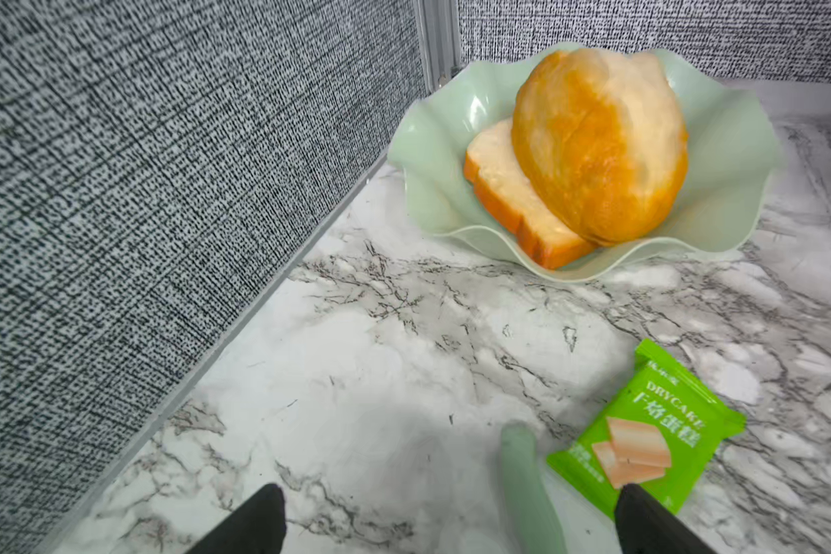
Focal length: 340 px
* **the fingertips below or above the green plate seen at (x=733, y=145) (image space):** Below
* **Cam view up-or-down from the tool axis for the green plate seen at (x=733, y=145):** Up
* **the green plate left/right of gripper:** Right
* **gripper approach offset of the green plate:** 15.7 centimeters
